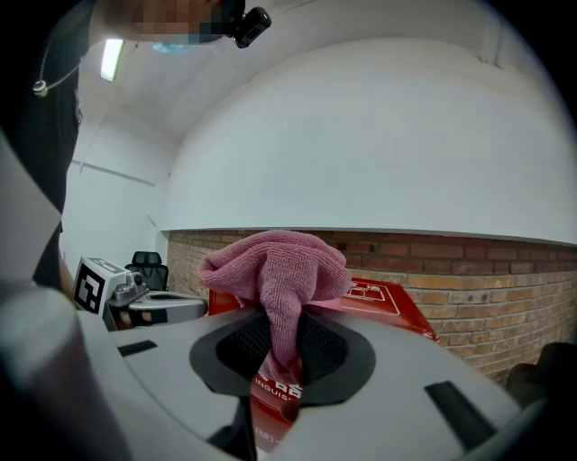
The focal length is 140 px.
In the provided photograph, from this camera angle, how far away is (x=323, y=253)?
0.292 ft

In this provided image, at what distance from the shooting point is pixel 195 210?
94.4 cm

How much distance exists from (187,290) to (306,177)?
151.6 cm

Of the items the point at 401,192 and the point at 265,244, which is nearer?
the point at 265,244

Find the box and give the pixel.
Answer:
(380, 302)

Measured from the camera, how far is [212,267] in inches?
3.73

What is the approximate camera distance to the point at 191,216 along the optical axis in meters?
0.97

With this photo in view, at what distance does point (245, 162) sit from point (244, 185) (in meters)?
0.15

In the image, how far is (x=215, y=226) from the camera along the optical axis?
77.2 centimetres

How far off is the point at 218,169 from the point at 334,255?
1.02m

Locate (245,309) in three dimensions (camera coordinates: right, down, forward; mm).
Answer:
(-30, 53, 86)

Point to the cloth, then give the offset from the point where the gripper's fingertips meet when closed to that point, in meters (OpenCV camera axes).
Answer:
(276, 269), offset (-0.001, -0.030, -0.022)

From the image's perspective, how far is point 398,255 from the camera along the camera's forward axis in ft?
1.42

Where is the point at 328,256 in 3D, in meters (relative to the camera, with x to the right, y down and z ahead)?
(0.027, 0.016, 0.090)

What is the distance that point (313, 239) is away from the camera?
9.2 centimetres

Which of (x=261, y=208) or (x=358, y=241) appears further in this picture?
(x=261, y=208)

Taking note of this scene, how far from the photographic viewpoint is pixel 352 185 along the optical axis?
1.381 feet

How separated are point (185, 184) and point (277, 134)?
1.14m

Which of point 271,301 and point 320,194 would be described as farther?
point 320,194
